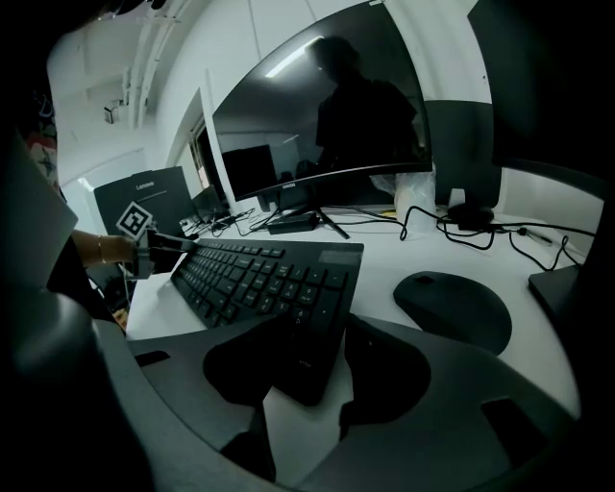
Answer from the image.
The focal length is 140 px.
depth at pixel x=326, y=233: 0.310 m
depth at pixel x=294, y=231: 0.355 m
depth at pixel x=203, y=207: 0.996 m
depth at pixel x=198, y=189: 1.539 m
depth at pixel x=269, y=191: 0.405 m
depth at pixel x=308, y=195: 0.452 m
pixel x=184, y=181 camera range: 0.691 m
